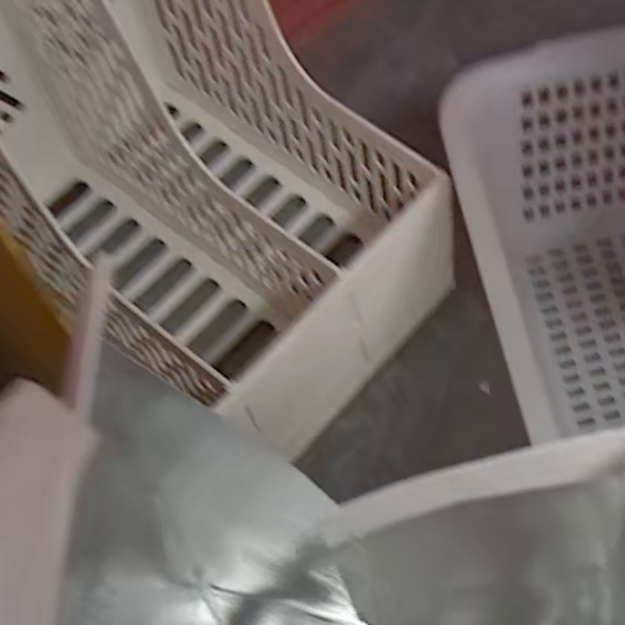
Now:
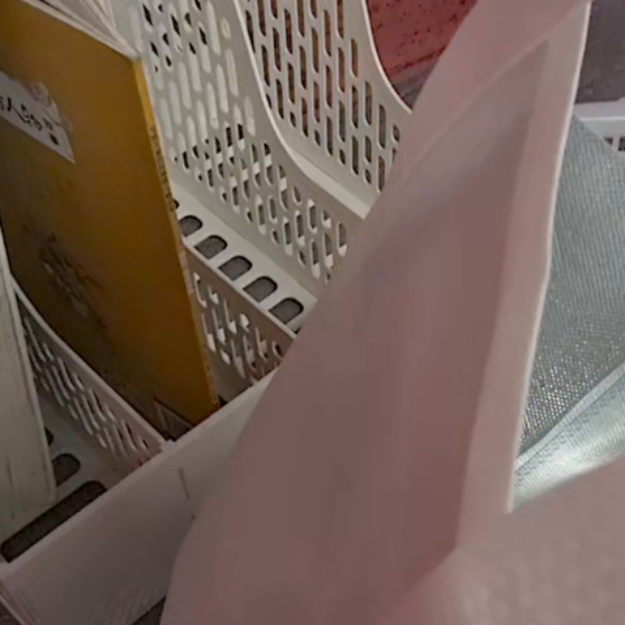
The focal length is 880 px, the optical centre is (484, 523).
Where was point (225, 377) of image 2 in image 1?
hidden
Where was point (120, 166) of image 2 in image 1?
out of view
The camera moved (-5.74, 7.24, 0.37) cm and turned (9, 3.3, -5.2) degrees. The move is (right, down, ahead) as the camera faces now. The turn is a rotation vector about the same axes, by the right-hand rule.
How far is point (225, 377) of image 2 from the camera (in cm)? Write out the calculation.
Same point in image 1: hidden, so can't triangulate
Depth ≈ 50.1 cm
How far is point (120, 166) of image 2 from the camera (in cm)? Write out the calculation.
Same point in image 1: out of view, so can't triangulate
Depth ≈ 32.0 cm
